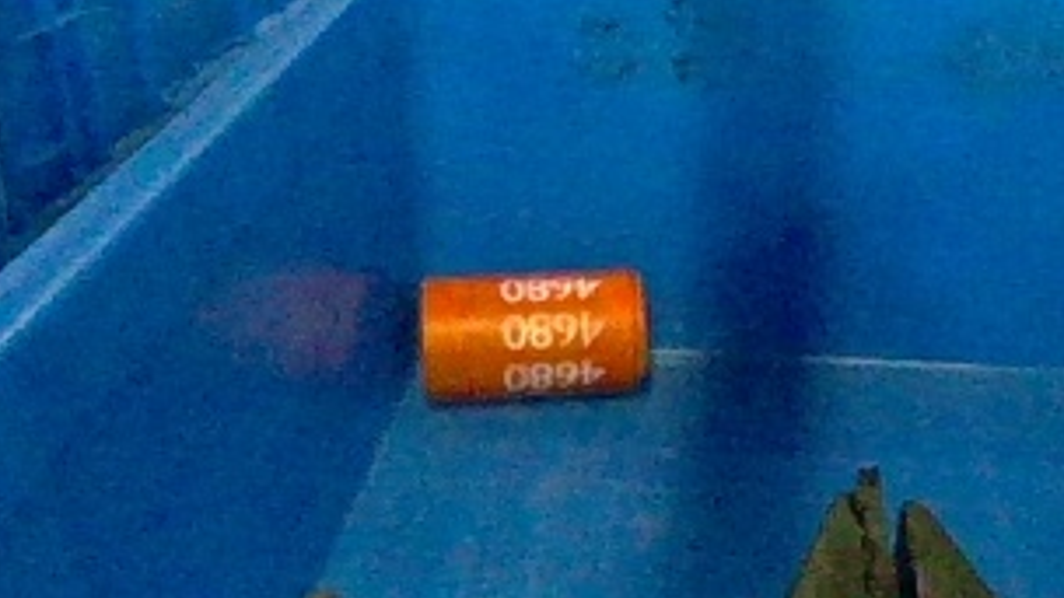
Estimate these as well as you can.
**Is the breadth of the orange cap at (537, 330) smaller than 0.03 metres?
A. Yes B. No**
B

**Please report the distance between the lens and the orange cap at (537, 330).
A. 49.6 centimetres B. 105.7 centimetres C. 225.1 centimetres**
A

